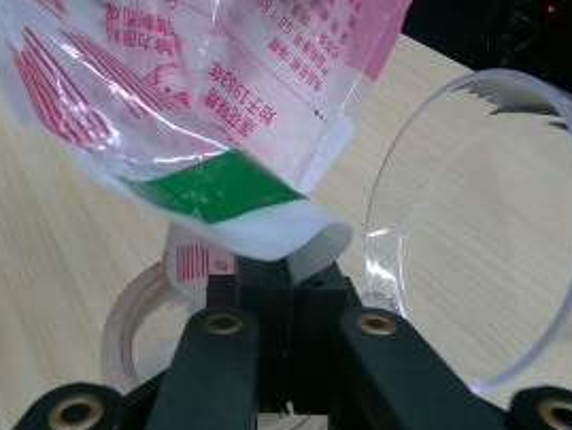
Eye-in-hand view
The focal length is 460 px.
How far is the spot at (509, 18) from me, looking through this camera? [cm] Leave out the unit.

178.5

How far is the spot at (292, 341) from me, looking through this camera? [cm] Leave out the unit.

8.2

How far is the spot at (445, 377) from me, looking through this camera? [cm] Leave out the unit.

6.4

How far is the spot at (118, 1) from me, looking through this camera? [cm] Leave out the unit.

12.2

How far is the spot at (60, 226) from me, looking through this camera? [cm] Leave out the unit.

29.1

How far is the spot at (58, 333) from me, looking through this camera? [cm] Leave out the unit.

23.6

